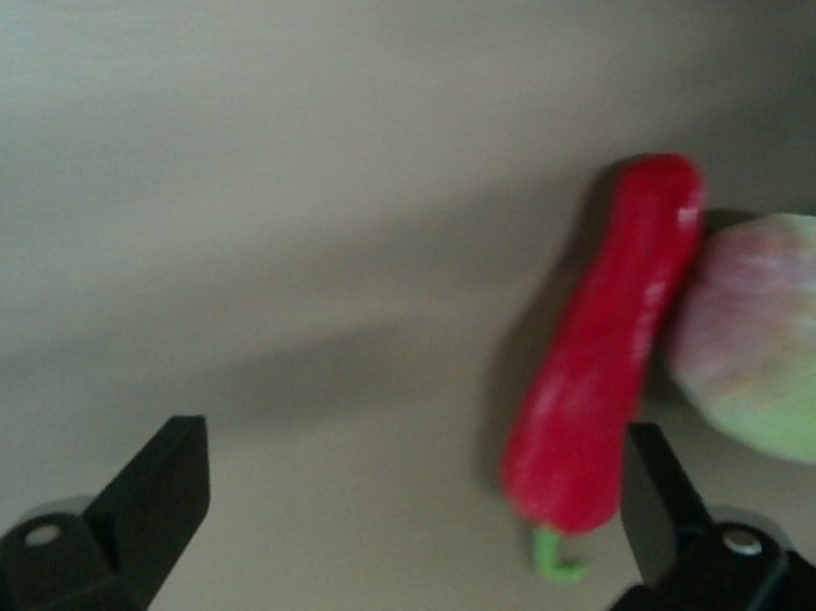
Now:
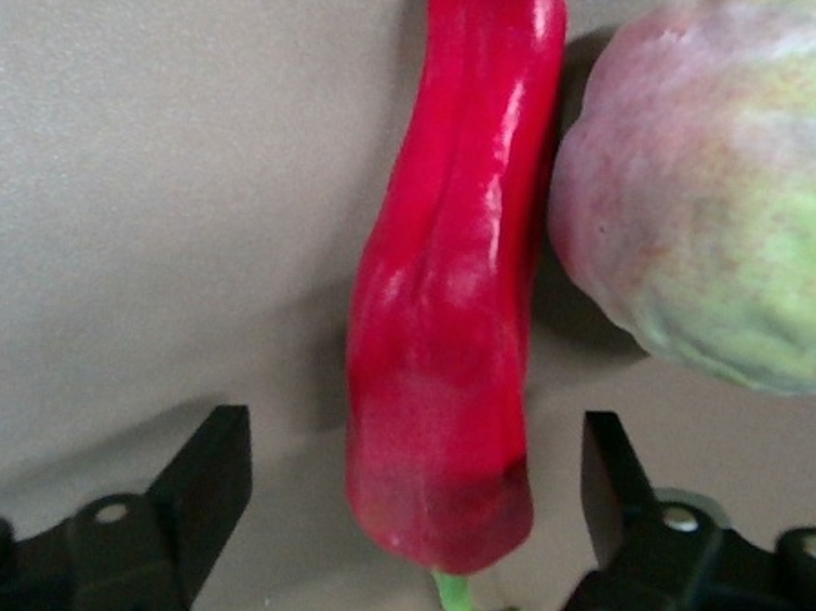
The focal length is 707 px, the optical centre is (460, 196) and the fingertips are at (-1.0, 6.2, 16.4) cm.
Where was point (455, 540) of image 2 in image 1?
[577, 512]
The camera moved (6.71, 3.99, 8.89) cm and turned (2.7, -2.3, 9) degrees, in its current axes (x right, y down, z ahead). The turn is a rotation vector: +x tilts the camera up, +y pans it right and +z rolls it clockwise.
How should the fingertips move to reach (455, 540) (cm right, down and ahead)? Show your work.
Same point in image 1: (577, 512)
Lens distortion: small
With the camera's turn undone = (577, 512) rotated by (-2.7, 2.3, -9) degrees = (662, 530)
Parallax in x = 662 - 455 = 207 px
Pixels from centre = 662 - 460 = 202 px
Depth = (focal length * move right - pixels from centre * move ahead) / parallax = (707 * 6.71 - 202 * 8.89) / 207 = (4743.97 - 1795.78) / 207 = 2948.19 / 207 = 14.2 cm
Right of the camera = (x - centre x) * depth / focal length = (455 - 460) * 14.2 / 707 = -0.1 cm
Down from the camera = (y - centre y) * depth / focal length = (540 - 196) * 14.2 / 707 = 6.9 cm
From the fingertips = (right, down, depth) - fingertips = (-0.1, 6.9, 14.2) - (-1.0, 6.2, 16.4) = (0.9, 0.7, -2.2) cm
Between the fingers? yes
